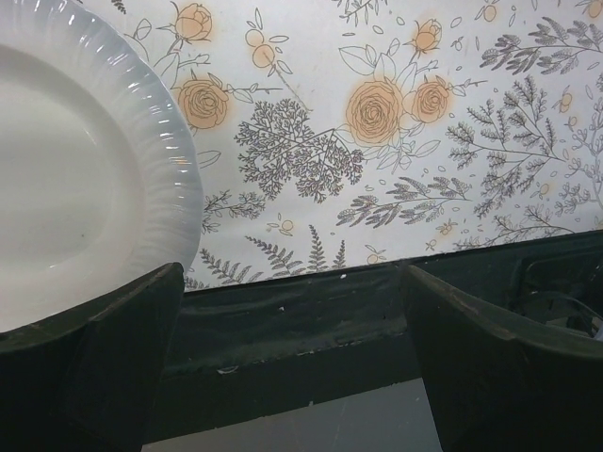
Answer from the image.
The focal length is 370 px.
1. Is it more than 39 cm from the camera to the spot at [444, 189]?
A: Yes B: No
B
2. How far apart are the spot at [503, 26] and the spot at [459, 169] in real space, point to point?
A: 4.0 cm B: 9.5 cm C: 6.2 cm
B
3. Is distance camera to the spot at [220, 81] smaller than 10 cm?
A: No B: Yes
A
4. From the camera's point of view, is the spot at [269, 163] or the spot at [522, 201] farther away?
A: the spot at [522, 201] B: the spot at [269, 163]
A
5. How far into the scene is the spot at [173, 238], counting from the camera?
A: 7.8 cm B: 18.7 cm C: 12.1 cm
B
6. depth from camera for the spot at [503, 26]
A: 91.7 cm B: 46.8 cm C: 23.9 cm
C
